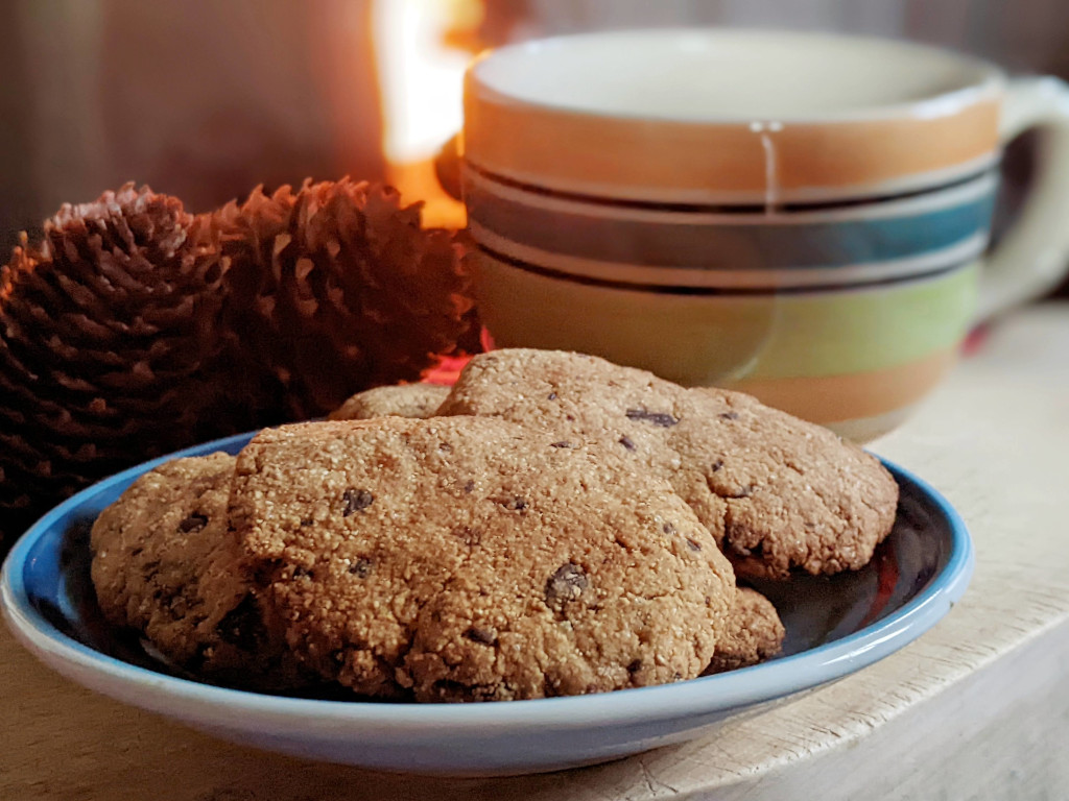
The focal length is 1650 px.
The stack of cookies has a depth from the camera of 249 millimetres.
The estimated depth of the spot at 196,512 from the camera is 270 millimetres.
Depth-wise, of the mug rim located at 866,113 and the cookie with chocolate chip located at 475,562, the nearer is the cookie with chocolate chip.
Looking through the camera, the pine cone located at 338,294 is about 322 millimetres away.
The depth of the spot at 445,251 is 330 millimetres.
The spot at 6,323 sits 303 millimetres from the camera.
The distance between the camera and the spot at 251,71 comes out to 355 millimetres.
